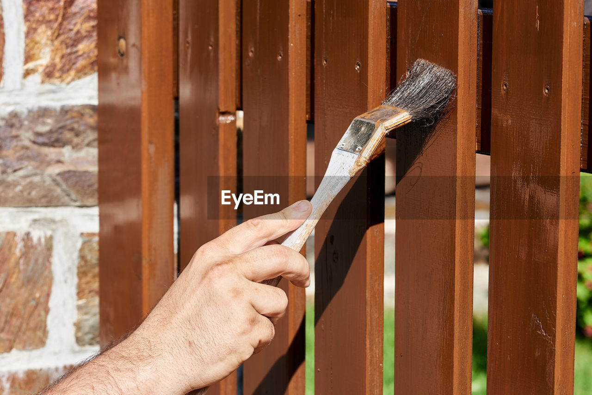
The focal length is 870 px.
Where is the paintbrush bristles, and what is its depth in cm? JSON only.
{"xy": [424, 90], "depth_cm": 67.6}
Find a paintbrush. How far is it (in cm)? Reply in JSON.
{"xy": [372, 132], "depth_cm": 66.5}
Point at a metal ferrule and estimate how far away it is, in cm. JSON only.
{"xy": [372, 129], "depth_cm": 66.8}
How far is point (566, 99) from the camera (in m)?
0.612
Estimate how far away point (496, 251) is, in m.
0.666
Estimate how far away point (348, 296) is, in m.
0.781
